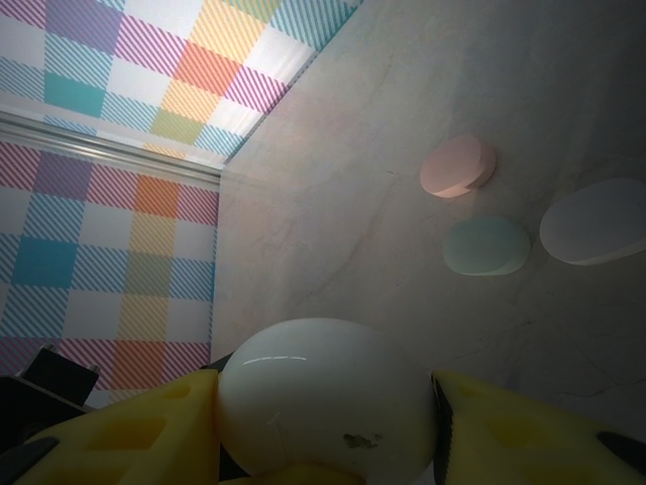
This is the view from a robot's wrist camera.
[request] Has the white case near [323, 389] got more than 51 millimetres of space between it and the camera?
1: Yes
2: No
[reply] 1
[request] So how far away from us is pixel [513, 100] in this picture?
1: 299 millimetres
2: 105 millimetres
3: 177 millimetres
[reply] 1
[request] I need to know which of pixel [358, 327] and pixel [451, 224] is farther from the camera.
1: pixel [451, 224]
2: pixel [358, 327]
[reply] 1
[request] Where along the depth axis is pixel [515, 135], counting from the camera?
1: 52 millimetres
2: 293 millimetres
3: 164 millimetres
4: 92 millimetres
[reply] 2
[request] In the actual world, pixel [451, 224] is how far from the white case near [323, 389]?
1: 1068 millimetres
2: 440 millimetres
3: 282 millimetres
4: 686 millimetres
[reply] 3
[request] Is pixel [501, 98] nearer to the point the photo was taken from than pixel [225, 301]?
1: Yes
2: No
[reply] 1
